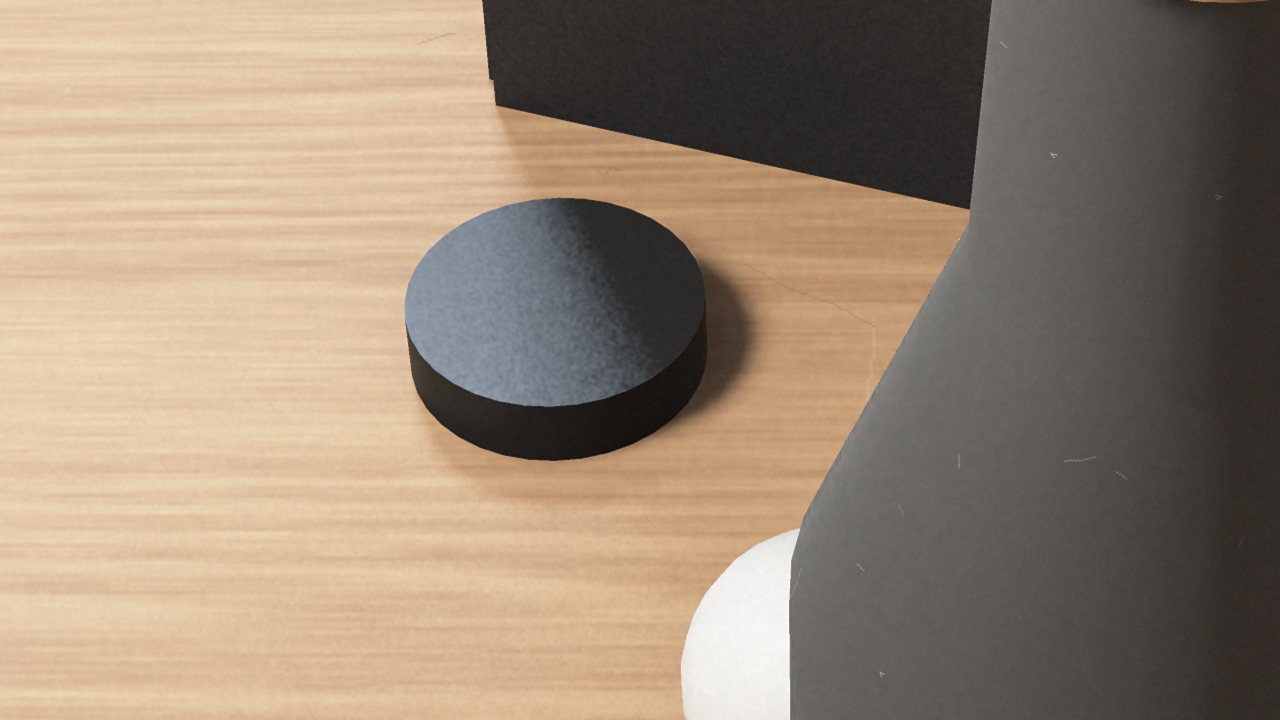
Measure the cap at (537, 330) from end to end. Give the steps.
Physical span: about 4.4 cm
Edge pixels: (408, 341), (705, 316)
Apparent span = sqrt((705 - 408)^2 + (341 - 316)^2) = 298 px
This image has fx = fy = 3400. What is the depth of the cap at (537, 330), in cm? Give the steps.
Depth = focal length * physical span / apparent span = 3400 * 4.4 / 298 = 50.2 cm
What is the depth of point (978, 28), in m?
0.503
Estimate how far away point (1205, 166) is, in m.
0.236
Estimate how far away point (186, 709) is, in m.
0.463
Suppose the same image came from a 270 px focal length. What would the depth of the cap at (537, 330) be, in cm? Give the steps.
Depth = focal length * physical span / apparent span = 270 * 4.4 / 298 = 4.0 cm
